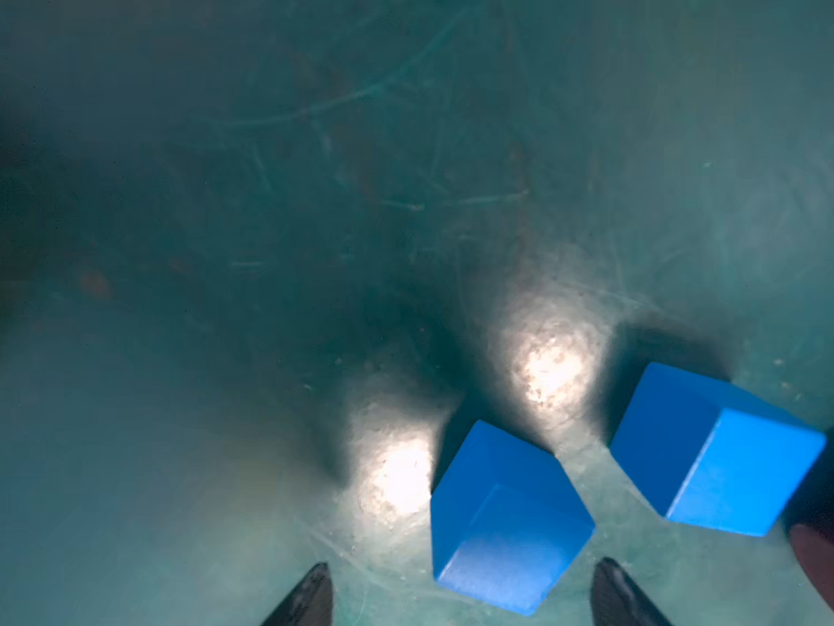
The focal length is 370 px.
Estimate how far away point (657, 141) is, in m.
0.088
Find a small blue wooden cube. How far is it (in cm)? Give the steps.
Pixel: (511, 518)
Edges: (438, 486), (570, 563)
Apparent size = √((570 - 438)² + (563 - 486)²) = 153 px
Real size ≈ 4.0 cm
Depth = focal length × real size / apparent size = 370 × 4.0 / 153 = 9.7 cm
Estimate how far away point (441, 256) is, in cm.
9.2
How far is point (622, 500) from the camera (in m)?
0.125
